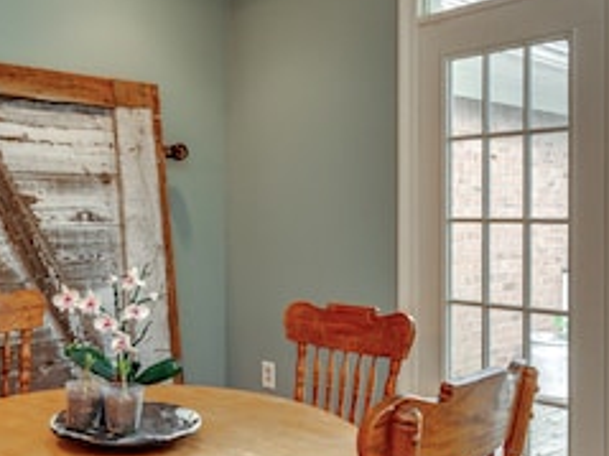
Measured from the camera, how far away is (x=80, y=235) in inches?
126

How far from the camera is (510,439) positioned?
134 cm

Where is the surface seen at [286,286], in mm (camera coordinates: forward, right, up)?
(3693, -102, -287)

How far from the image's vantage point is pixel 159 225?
3480 millimetres

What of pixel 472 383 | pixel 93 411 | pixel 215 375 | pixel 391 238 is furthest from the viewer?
pixel 215 375

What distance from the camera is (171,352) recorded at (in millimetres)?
3495

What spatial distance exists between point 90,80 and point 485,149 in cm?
174

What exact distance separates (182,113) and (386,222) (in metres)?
1.23

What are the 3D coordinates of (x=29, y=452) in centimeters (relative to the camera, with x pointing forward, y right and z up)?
(167, -63, -51)

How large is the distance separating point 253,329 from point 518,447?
2.58 m

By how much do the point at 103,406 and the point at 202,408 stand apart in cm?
41

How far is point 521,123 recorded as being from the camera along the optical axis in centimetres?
289

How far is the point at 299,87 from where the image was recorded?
364cm

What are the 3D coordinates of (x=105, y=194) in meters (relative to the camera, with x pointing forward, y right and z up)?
(3.30, -0.90, 0.15)

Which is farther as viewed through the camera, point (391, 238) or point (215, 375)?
point (215, 375)

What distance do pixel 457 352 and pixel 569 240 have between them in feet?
2.19

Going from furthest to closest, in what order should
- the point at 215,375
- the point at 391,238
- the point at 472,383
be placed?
the point at 215,375 → the point at 391,238 → the point at 472,383

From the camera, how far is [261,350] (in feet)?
12.4

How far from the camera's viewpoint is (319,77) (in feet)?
11.6

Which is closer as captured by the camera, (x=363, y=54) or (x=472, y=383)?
(x=472, y=383)

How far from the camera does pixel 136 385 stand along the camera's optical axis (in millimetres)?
1765

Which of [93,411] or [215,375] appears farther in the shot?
[215,375]

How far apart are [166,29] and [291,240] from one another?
1.24 metres
